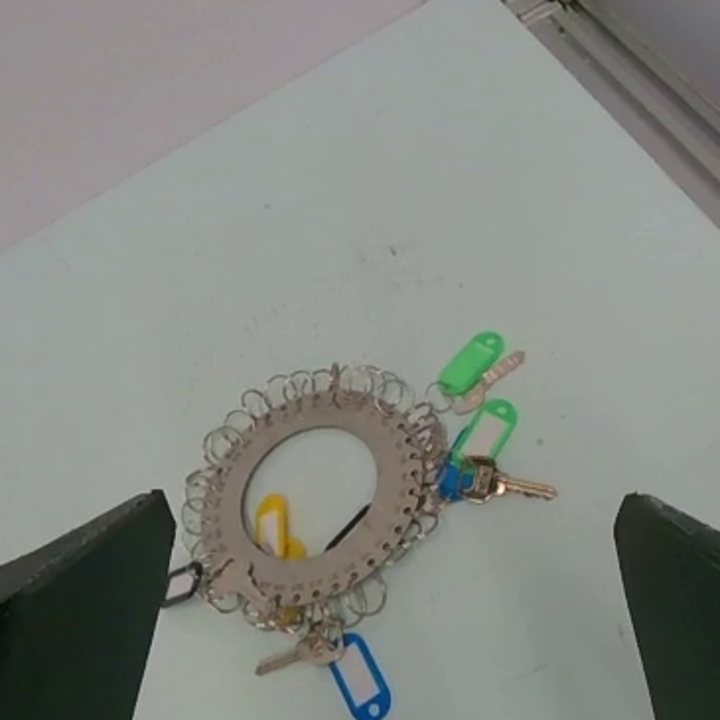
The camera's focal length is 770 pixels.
[request] Tell me if the key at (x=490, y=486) is up or down from the green tag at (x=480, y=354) in this photo.
Options: down | up
[reply] down
[request] Would moving the gripper to the right take it toward the key?
Options: No | Yes
[reply] Yes
[request] Which direction should the gripper move sideways to give the green tag a wide berth?
Options: right | left
[reply] left
